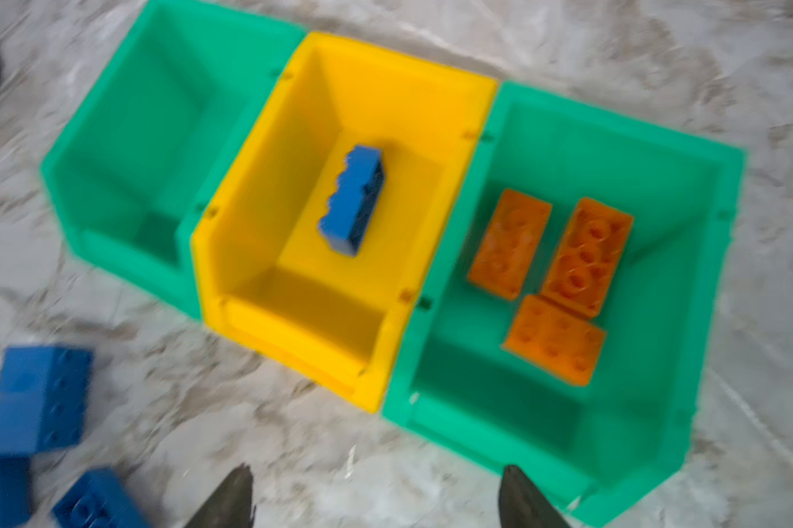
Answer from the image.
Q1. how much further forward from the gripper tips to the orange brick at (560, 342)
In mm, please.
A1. 117

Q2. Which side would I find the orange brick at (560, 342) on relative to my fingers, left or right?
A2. right

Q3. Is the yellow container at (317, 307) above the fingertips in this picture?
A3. Yes

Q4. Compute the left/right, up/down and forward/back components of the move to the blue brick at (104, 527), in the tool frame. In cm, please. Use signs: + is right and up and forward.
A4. (-16.6, -14.7, 7.9)

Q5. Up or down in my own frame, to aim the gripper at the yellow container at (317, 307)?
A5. down

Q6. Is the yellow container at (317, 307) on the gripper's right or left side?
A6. left

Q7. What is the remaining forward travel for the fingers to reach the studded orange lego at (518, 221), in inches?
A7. 6.8

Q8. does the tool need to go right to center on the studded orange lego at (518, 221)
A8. Yes

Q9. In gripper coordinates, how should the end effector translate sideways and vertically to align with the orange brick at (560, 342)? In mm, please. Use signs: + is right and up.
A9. (104, -44)

